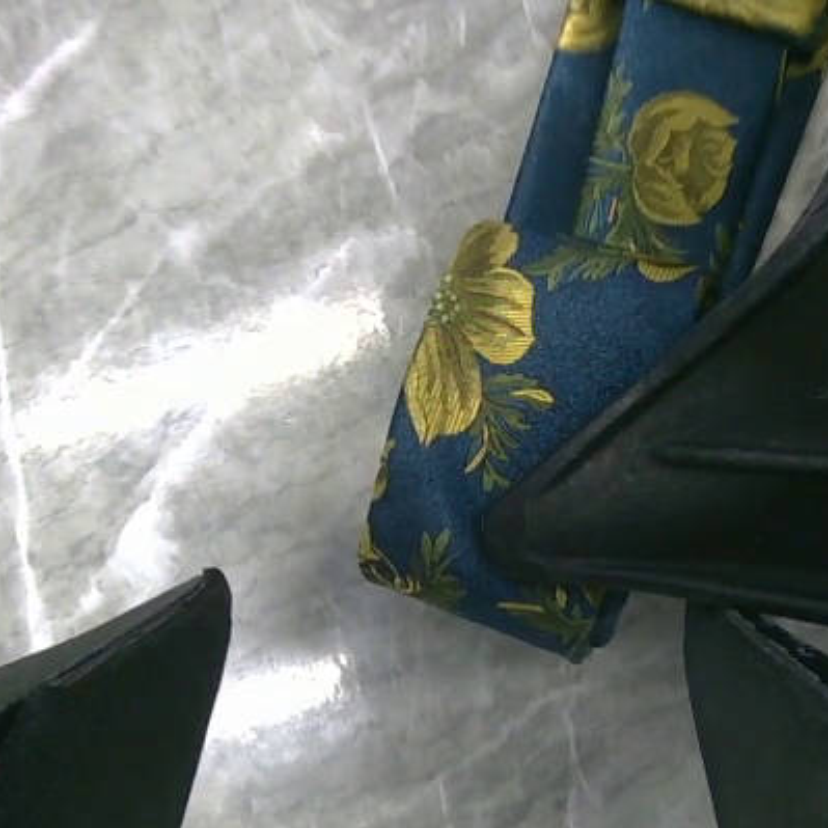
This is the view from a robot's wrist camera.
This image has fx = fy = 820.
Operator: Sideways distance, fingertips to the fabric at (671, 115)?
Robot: Right 4.1 cm.
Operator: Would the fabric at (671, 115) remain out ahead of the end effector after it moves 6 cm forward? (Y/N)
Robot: Y.
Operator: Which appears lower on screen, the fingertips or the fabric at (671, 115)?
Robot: The fingertips.
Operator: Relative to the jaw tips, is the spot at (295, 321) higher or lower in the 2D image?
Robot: Higher.
